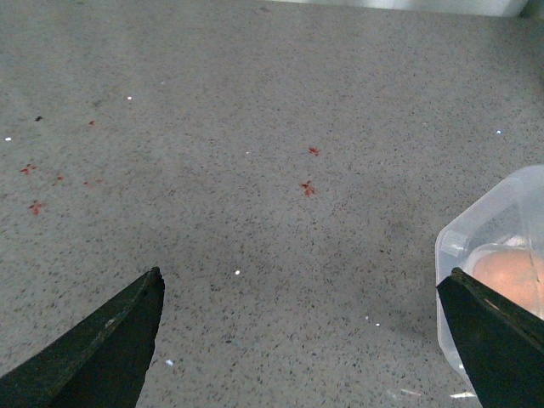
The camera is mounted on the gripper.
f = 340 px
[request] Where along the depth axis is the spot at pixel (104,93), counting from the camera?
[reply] ~15.8 in
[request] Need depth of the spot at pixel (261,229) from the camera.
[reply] ~11.7 in
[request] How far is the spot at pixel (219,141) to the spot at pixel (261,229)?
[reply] ~4.5 in
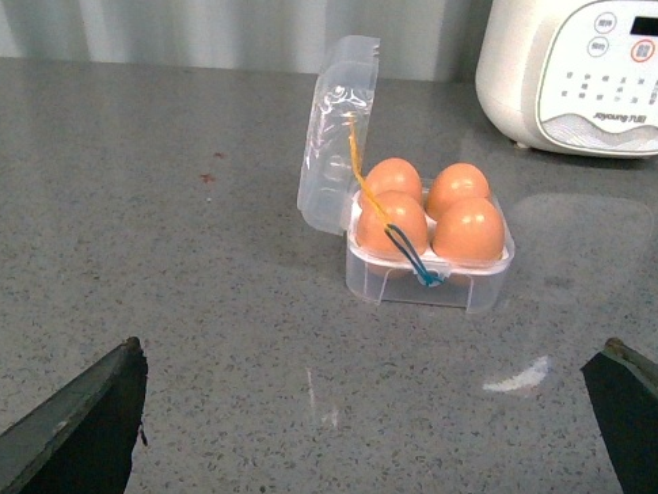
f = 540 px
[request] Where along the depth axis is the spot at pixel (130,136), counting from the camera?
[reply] ~20.8 in
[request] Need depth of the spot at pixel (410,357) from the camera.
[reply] ~11.6 in
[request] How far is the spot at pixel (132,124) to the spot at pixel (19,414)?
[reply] ~14.7 in
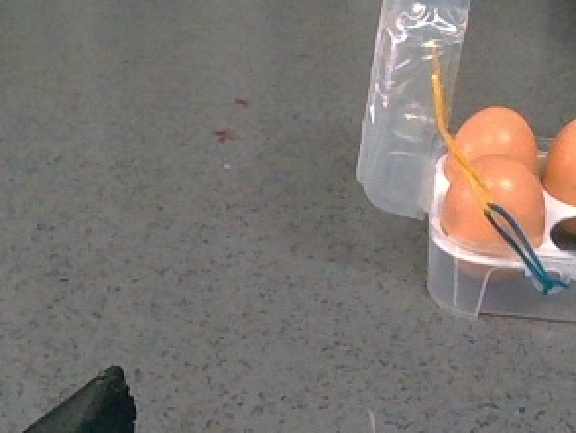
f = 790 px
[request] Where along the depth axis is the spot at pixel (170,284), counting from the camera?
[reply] ~13.8 in
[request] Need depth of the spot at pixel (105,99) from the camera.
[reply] ~20.4 in
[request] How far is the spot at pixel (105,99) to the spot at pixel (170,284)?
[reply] ~8.2 in
